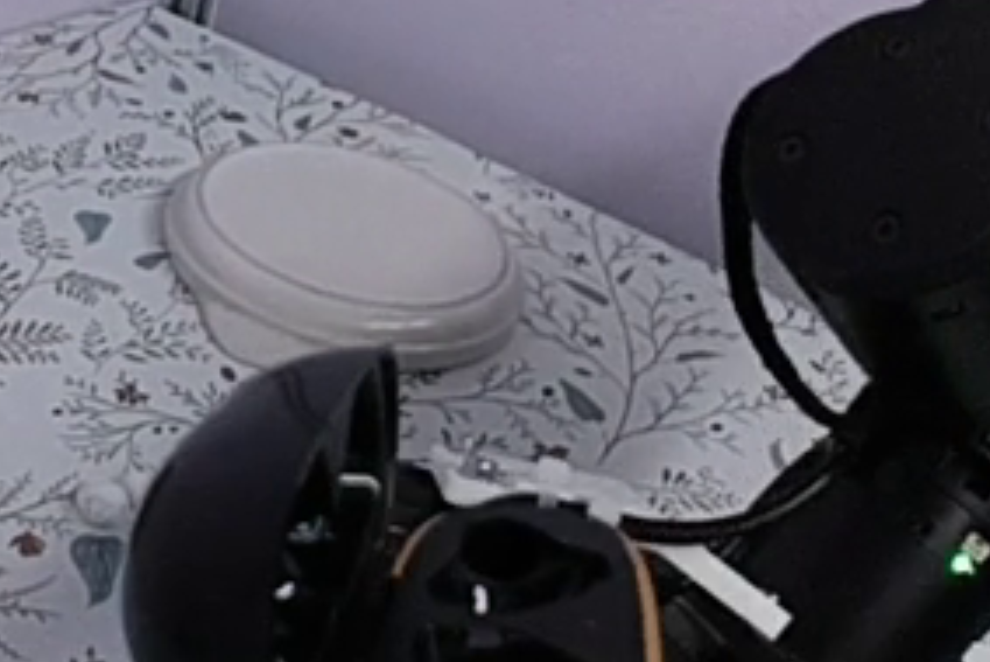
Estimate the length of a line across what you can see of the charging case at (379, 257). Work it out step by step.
True size ≈ 16.9 cm
Edge pixels: (172, 253), (514, 260)
Apparent size = √((514 - 172)² + (260 - 253)²) = 342 px
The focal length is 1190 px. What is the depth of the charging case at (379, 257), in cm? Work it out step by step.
Distance from the camera = focal length × true size / apparent size = 1190 × 16.9 / 342 = 58.8 cm
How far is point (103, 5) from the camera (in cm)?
81.2
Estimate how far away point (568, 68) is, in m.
0.79
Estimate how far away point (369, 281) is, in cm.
54.2
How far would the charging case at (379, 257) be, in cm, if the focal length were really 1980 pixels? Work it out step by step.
Distance from the camera = focal length × true size / apparent size = 1980 × 16.9 / 342 = 97.8 cm
